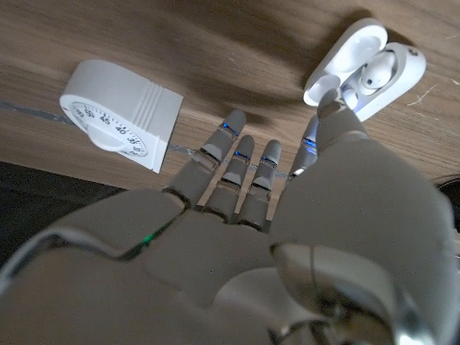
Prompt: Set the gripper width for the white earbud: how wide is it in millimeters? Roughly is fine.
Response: 15 mm or so.

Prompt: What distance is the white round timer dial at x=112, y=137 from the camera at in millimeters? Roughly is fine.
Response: It's roughly 181 mm from the lens.

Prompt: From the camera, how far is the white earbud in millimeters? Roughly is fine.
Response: About 119 mm.

